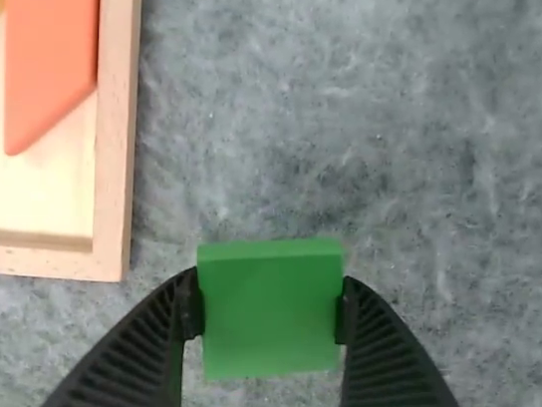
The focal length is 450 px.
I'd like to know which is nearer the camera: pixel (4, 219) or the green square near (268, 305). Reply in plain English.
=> Of pixel (4, 219) and the green square near (268, 305), the lower depth value goes to the green square near (268, 305).
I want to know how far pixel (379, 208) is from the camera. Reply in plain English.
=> The camera sees pixel (379, 208) at a depth of 15.9 cm.
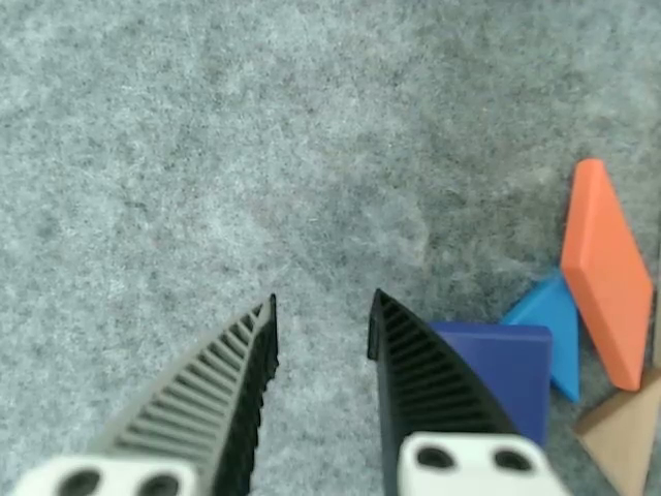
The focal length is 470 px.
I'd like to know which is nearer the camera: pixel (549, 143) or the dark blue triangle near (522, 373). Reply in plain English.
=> Of pixel (549, 143) and the dark blue triangle near (522, 373), the lower depth value goes to the dark blue triangle near (522, 373).
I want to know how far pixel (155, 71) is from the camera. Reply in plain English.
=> The camera sees pixel (155, 71) at a depth of 14.8 cm.
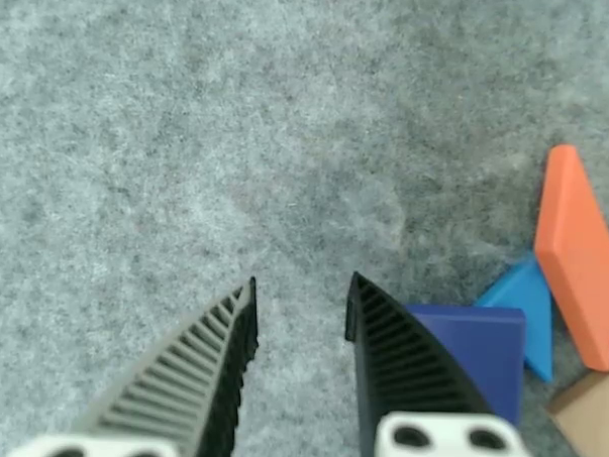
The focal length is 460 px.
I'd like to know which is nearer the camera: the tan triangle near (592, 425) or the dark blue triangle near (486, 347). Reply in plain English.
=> Of the tan triangle near (592, 425) and the dark blue triangle near (486, 347), the lower depth value goes to the dark blue triangle.
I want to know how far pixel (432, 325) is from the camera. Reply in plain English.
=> The camera sees pixel (432, 325) at a depth of 13.1 cm.
